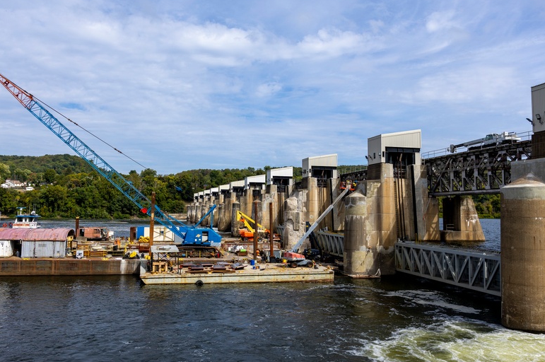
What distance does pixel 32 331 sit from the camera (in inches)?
1092

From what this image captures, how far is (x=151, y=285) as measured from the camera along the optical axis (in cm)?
4197

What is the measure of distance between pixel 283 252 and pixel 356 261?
33.3ft

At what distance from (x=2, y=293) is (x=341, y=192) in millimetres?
43984

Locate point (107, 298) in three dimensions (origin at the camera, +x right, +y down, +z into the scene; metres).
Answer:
(-14.25, 10.17, 37.11)

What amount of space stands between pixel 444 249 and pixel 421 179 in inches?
498

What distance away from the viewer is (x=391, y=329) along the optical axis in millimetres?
29484

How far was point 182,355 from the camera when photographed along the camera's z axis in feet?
79.9

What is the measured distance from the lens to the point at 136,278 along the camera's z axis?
4646 cm

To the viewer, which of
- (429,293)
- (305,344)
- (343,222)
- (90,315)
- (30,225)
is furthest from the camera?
(343,222)

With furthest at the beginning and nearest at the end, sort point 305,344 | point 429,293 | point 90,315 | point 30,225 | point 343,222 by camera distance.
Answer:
point 343,222
point 30,225
point 429,293
point 90,315
point 305,344

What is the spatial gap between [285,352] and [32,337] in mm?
15759

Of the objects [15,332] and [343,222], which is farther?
[343,222]

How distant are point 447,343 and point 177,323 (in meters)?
17.2

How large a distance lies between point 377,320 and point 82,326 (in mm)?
20425

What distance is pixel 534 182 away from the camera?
2793cm

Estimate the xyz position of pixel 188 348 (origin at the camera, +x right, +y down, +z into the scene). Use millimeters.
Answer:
(-4965, 9816, 25561)

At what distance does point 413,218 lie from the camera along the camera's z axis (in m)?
50.2

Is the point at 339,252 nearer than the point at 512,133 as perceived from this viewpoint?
No

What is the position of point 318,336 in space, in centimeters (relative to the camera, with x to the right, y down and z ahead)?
(287, 986, 2796)

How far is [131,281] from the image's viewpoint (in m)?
44.5

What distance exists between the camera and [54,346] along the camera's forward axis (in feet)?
82.7
